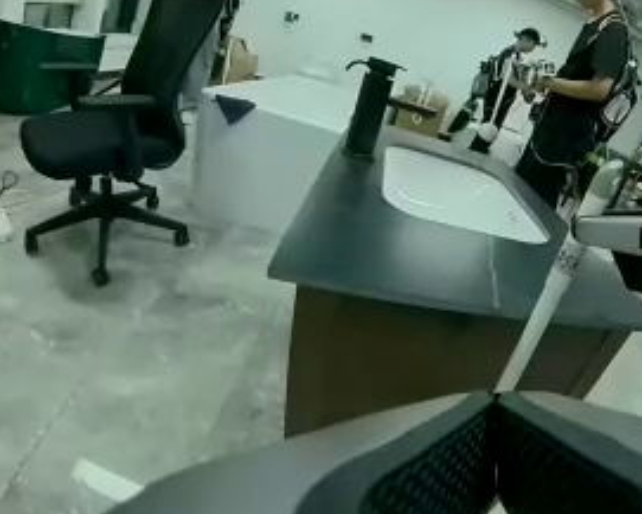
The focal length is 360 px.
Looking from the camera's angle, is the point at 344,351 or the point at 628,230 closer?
the point at 628,230

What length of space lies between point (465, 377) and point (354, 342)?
0.524 ft

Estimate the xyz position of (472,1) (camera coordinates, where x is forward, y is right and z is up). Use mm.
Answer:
(3622, 1628, 3273)

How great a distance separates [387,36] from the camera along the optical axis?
4182 mm

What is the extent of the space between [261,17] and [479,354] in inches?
208.73

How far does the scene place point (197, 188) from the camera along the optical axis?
1850mm

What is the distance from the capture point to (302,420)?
508 millimetres

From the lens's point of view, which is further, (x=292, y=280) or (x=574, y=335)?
(x=574, y=335)

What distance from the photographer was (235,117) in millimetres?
1615

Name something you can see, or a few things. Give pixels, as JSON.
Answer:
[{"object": "handle", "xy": [531, 328]}, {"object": "office chair", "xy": [131, 129]}]

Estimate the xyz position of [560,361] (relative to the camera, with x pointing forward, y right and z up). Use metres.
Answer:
(0.414, 0.315, -0.157)

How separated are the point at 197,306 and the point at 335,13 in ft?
14.307

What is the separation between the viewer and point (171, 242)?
64.38 inches

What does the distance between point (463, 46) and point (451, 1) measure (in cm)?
61.2

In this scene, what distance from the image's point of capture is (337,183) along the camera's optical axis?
1.708ft

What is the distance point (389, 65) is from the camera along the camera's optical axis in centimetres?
57.3

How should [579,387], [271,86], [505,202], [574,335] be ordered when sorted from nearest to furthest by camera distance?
[574,335] → [579,387] → [505,202] → [271,86]

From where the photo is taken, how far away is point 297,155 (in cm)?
162.3
